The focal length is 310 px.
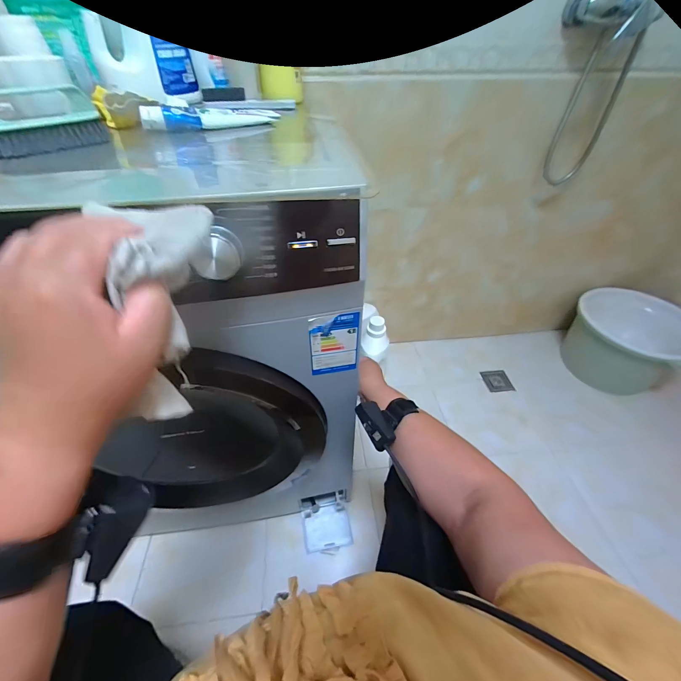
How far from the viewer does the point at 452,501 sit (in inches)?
14.31

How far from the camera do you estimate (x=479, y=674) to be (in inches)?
6.93

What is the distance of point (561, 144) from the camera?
957mm

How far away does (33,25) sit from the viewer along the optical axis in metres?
0.49

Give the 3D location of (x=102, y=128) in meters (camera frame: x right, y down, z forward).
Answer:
(-0.329, -0.292, 0.428)

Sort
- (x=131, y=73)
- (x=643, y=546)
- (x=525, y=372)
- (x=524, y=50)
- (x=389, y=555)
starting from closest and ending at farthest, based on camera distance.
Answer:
1. (x=389, y=555)
2. (x=131, y=73)
3. (x=524, y=50)
4. (x=643, y=546)
5. (x=525, y=372)

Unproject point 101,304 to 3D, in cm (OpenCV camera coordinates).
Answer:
(-13.7, -2.1, 17.8)

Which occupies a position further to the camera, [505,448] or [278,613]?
[505,448]

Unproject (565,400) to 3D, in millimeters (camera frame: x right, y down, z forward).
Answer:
(944, 251, 1298)

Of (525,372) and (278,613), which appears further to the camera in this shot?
(525,372)

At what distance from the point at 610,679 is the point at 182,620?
93.3 centimetres

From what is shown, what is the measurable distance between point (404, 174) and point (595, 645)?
1057 mm

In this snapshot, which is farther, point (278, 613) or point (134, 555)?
point (134, 555)

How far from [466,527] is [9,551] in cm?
37.3

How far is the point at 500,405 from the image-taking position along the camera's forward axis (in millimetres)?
1219

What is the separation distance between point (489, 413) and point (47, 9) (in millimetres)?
1546

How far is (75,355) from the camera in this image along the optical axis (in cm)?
17.3

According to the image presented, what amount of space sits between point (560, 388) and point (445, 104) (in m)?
1.16

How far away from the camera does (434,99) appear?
2.704 feet

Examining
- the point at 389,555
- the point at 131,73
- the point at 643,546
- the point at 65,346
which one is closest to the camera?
the point at 65,346

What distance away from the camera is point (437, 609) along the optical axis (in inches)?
9.30

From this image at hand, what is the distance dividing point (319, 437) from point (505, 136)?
3.678ft

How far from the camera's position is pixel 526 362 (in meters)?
1.46
